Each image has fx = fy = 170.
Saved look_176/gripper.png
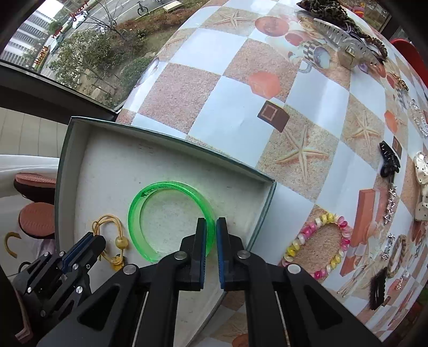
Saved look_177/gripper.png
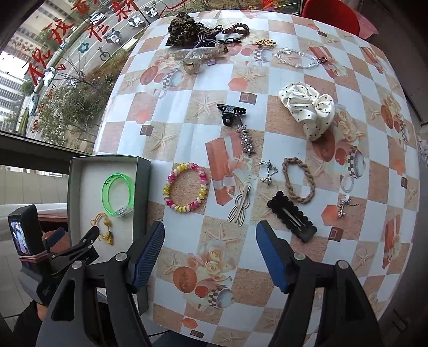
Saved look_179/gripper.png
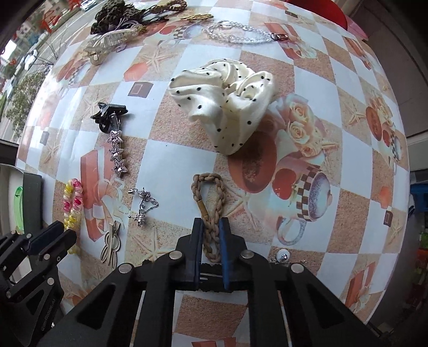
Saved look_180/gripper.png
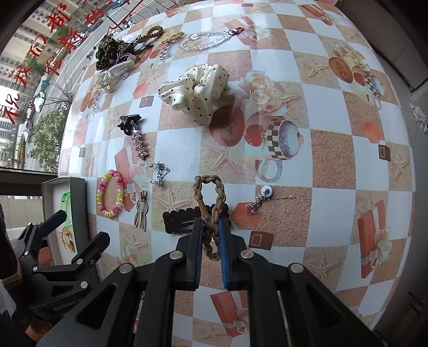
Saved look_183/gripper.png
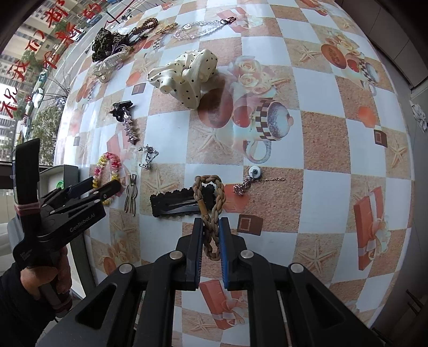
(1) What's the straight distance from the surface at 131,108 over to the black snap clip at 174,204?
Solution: Around 16.2 centimeters
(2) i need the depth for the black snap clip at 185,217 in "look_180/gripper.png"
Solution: Around 18.6 centimeters
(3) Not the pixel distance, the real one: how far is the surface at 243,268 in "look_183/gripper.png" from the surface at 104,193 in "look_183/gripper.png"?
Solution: Around 21.6 centimeters
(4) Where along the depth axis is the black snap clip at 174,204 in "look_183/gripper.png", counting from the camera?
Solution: Around 18.1 centimeters
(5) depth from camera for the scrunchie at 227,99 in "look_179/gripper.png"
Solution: Around 9.5 centimeters
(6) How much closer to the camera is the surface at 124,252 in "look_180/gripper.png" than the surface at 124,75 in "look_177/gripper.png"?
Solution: 7.8 centimeters
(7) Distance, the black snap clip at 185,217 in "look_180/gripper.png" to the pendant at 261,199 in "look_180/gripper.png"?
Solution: Around 8.8 centimeters
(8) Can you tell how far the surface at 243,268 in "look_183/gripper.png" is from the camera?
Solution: Around 6.9 centimeters
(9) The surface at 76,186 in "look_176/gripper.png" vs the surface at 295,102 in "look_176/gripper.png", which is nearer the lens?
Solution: The surface at 295,102 in "look_176/gripper.png"
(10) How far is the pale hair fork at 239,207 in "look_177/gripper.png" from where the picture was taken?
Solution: Around 21.9 centimeters
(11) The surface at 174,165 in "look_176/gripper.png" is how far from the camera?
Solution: Around 13.8 centimeters
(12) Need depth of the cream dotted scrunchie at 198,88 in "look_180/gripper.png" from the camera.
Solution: Around 14.7 centimeters
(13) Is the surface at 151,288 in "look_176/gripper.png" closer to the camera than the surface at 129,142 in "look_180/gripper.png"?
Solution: Yes
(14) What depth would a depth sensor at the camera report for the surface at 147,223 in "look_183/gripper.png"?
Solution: Around 19.8 centimeters
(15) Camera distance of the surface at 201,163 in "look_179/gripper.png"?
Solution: Around 13.6 centimeters
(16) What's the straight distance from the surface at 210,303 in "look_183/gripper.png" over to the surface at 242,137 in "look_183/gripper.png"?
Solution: Around 20.9 centimeters
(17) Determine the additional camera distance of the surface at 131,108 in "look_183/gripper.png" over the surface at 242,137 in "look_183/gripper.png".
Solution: Around 4.5 centimeters
